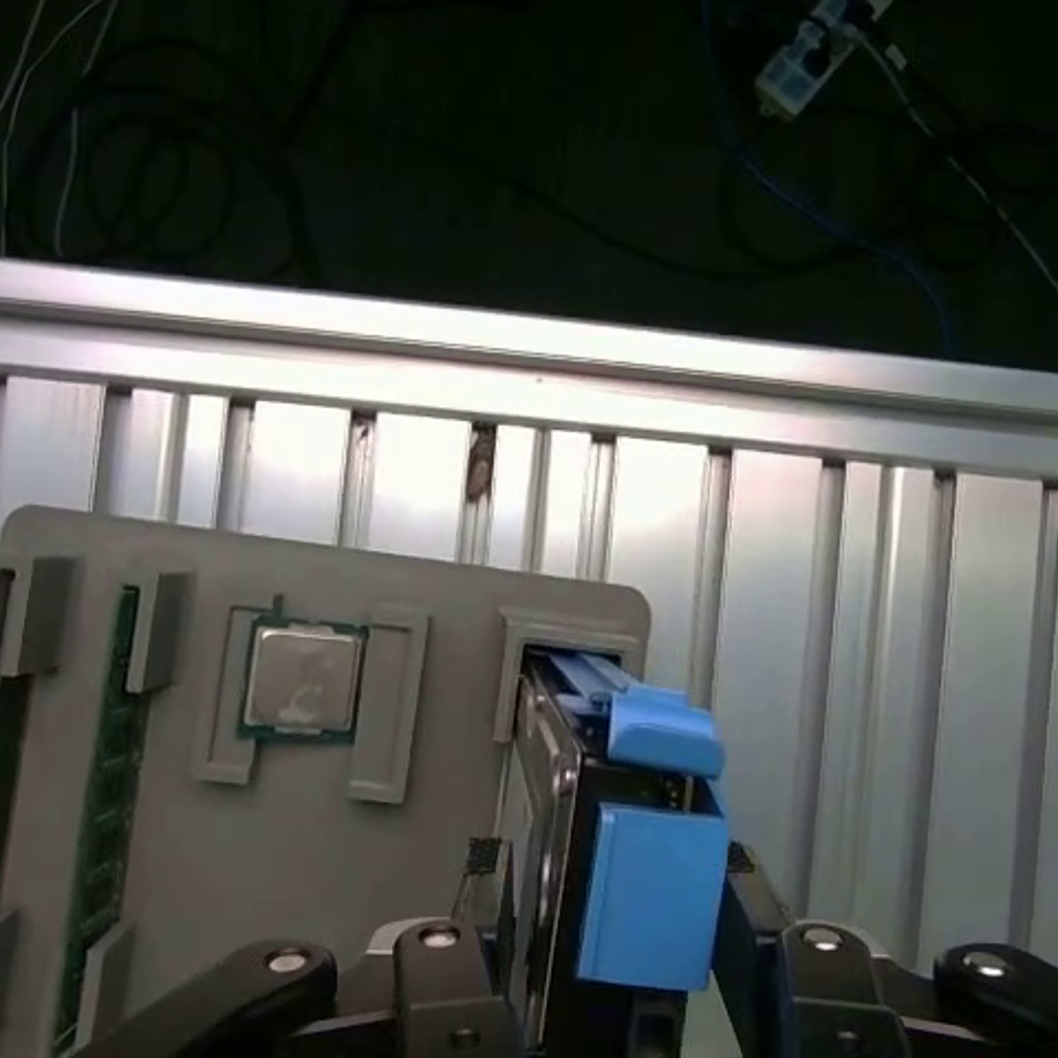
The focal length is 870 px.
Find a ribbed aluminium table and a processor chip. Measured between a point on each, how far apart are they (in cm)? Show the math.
Ribbed aluminium table: pixel (904, 662), depth ~ 29.8 cm
Processor chip: pixel (303, 679), depth ~ 26.8 cm
Difference in the image plane ~ 19.8 cm
Depth difference = 29.8 - 26.8 = 3.0 cm
Total distance = sqrt(difference in the image plane**2 + depth difference**2) = sqrt(19.8**2 + 3.0**2) = 20.0 cm
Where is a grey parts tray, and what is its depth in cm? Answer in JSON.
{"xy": [179, 926], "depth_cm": 27.3}
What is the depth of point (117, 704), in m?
0.26
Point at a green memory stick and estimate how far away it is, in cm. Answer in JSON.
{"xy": [117, 816], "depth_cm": 26.2}
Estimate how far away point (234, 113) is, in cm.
110.1
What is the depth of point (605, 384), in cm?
29.4
